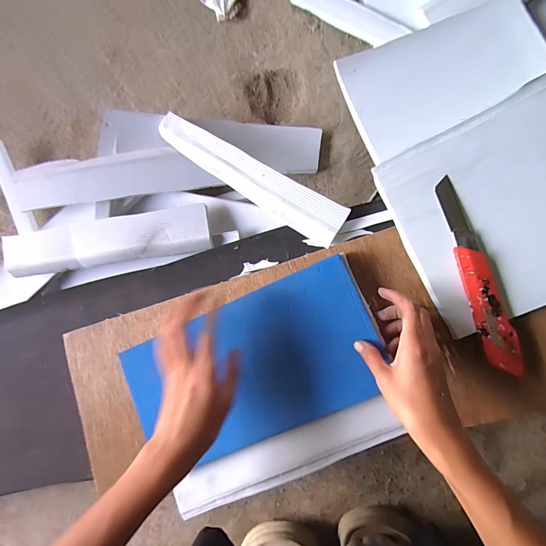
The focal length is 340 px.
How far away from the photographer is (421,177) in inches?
14.25

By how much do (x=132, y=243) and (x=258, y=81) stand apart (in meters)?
0.303

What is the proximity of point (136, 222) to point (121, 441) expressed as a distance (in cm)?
28.2

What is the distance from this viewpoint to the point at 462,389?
35.9 centimetres

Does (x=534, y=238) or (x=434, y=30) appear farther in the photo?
(x=434, y=30)

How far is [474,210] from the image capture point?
359mm

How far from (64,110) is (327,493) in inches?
27.71

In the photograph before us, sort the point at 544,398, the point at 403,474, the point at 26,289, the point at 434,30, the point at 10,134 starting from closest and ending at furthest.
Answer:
the point at 544,398, the point at 434,30, the point at 403,474, the point at 26,289, the point at 10,134

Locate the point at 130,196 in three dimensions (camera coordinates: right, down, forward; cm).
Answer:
(-20.4, -10.9, 48.6)

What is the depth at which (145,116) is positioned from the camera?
18.50 inches

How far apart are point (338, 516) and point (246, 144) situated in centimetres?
51.7

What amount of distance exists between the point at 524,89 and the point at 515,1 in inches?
4.46

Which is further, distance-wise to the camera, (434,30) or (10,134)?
(10,134)

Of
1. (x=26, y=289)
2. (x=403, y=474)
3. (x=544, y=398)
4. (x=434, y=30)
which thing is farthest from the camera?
(x=26, y=289)

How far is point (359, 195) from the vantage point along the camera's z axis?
46.7 centimetres

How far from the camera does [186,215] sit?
0.460 meters

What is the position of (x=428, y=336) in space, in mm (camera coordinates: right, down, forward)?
(144, 58, 314)

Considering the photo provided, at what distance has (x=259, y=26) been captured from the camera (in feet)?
1.673

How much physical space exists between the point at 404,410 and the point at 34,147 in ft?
2.171

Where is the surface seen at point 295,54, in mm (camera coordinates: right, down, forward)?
(33, -320, 497)

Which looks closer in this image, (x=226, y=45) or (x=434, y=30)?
(x=434, y=30)

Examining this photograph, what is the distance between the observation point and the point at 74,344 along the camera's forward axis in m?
0.444

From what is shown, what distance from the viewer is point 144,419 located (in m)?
0.388
